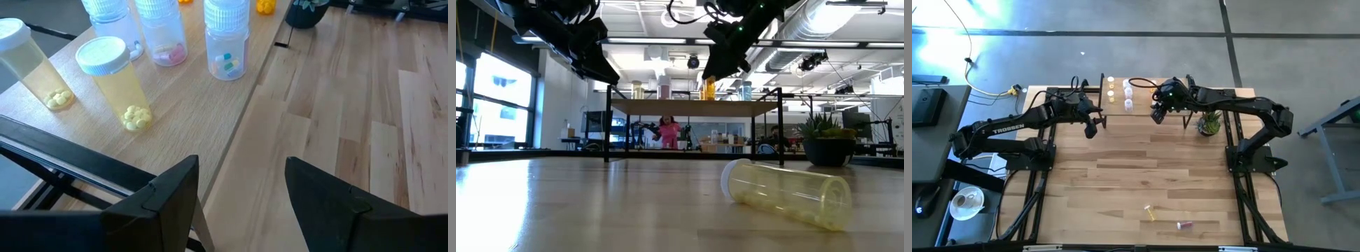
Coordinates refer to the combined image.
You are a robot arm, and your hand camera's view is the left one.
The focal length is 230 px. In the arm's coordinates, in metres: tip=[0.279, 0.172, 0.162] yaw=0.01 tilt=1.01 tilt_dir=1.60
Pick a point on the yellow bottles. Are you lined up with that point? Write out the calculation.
Yellow bottles: pixel (114, 80)
Spot straight below the gripper: (240, 244)
Gap right in the image ≈ -0.071 m
Gap up in the image ≈ 0.047 m
Image right, in the arm's axes = (cos(yaw), sin(yaw)) = (cos(0.01), sin(0.01)) = (1.000, 0.010)
Image up, in the arm's axes = (-sin(yaw), cos(yaw)) = (-0.010, 1.000)
Move = gap right × image right + gap up × image up = -0.071 × (1.000, 0.010) + 0.047 × (-0.010, 1.000) = (-0.071, 0.046) m
New position = tip + move = (0.279, 0.172) + (-0.071, 0.046) = (0.208, 0.218) m
Distance to move = √((-0.071)² + 0.046²) = 0.085 m
Lined up (within 0.02 m)? 0.085 ≥ 0.02, so no
